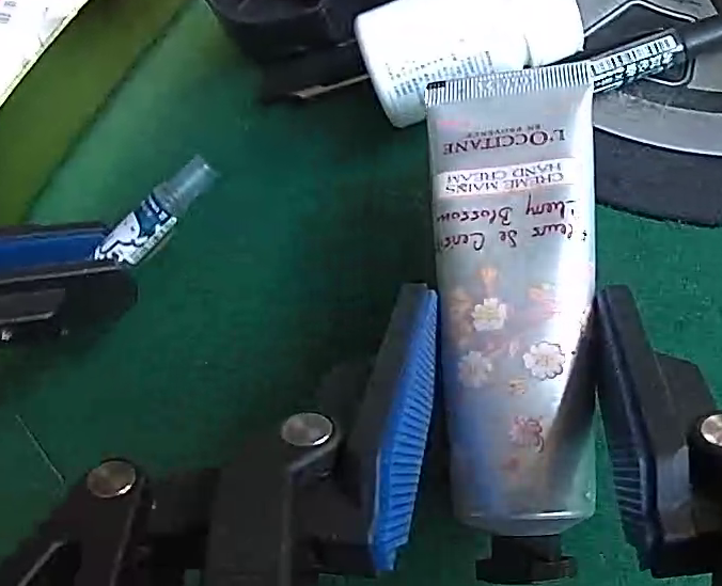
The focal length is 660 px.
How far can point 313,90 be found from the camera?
0.691 ft

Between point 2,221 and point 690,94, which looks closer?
point 690,94

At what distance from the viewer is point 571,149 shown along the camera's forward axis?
4.26 inches

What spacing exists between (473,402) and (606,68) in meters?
0.10

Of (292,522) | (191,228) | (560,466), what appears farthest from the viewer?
(191,228)

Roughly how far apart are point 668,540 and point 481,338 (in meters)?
0.05

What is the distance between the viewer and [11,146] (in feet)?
0.75

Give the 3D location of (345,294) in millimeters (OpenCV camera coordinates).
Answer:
(-4, 0, 174)

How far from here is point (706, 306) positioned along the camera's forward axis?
0.14m

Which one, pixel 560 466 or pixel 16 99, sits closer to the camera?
pixel 560 466

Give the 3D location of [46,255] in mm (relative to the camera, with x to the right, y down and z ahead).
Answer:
(-85, -6, 164)

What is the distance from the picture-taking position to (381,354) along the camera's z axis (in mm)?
98

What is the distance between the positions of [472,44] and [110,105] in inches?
6.55

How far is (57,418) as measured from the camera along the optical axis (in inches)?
7.67

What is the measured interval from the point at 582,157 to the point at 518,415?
0.152 feet

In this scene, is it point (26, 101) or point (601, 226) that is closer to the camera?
point (601, 226)

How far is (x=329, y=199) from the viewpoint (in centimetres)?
19.0

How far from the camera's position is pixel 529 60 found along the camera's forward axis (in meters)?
0.17

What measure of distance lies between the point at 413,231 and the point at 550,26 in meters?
0.07

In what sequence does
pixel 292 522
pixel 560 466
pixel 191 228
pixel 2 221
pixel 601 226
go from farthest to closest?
pixel 2 221 > pixel 191 228 > pixel 601 226 > pixel 560 466 > pixel 292 522

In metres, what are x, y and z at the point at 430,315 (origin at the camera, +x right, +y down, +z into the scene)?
(0.011, 0.004, 0.109)

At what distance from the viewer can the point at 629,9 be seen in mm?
176
